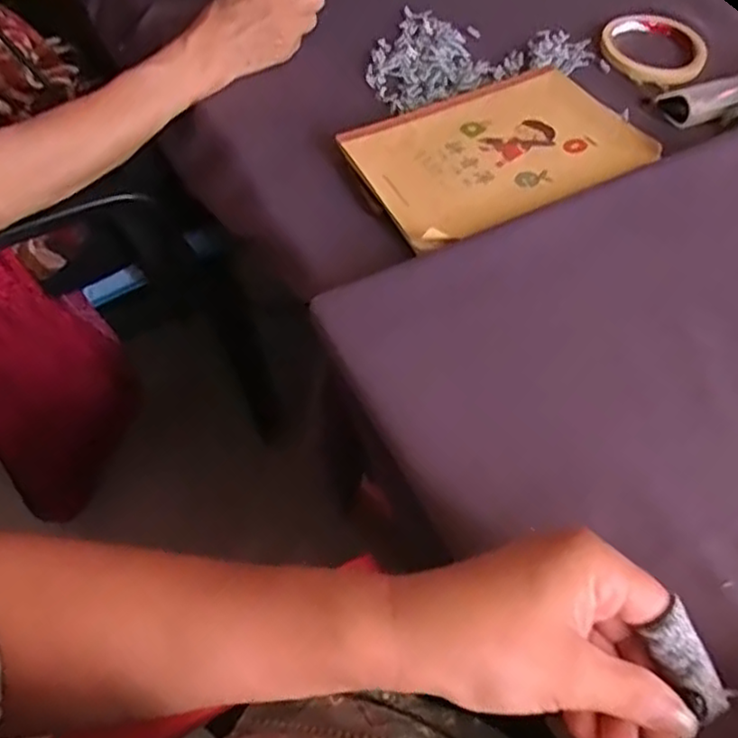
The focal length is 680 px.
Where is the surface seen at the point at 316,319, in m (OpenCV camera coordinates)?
(-0.034, -0.031, 0.432)

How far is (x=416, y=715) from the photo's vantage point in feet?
1.217

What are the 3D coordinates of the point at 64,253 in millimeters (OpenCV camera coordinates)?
(-289, -110, 644)

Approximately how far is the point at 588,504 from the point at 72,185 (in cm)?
45.7

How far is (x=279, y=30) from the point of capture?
1.998 ft

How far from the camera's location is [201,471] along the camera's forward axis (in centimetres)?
109.1

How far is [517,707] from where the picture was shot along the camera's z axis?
0.249 m

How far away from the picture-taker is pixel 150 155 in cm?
60.3

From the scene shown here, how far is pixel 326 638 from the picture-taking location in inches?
10.05

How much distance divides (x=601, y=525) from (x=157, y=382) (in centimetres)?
73.6

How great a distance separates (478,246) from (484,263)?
18 millimetres

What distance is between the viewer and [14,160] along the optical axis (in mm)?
491

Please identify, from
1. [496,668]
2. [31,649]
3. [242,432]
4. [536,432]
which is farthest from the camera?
[242,432]

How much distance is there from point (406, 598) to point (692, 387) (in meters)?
0.227

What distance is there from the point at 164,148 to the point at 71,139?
0.328ft

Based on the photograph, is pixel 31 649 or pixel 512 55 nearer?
pixel 31 649

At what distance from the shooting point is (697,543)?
345 mm

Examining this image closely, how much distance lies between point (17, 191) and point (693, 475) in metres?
0.499

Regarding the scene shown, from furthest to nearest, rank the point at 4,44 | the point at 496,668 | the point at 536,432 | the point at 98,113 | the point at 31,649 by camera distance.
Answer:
the point at 4,44 > the point at 98,113 > the point at 536,432 > the point at 31,649 > the point at 496,668

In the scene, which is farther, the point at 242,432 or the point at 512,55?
the point at 242,432

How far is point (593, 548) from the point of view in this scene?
26.5 centimetres

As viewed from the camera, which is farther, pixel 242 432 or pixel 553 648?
pixel 242 432

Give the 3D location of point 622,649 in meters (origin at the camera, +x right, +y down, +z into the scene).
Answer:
(0.107, 0.118, 0.287)
